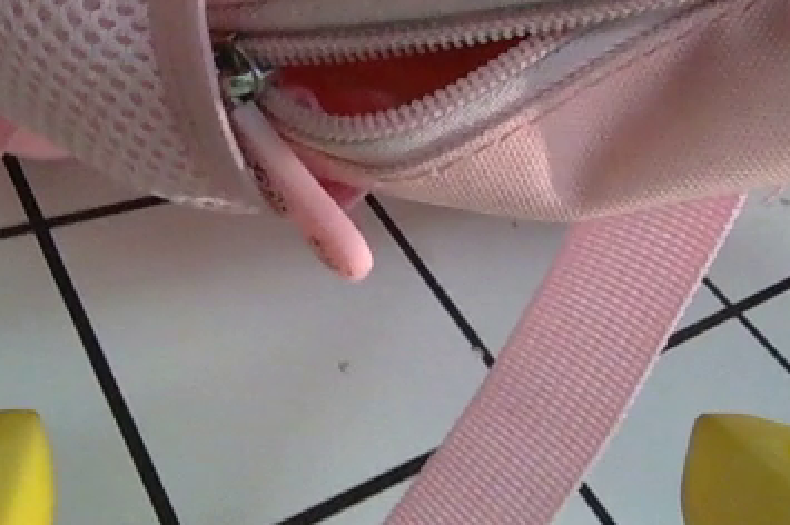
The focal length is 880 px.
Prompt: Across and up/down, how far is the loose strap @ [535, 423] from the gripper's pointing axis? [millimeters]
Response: right: 28, then down: 32

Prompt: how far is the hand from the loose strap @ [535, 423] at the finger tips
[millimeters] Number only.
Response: 57

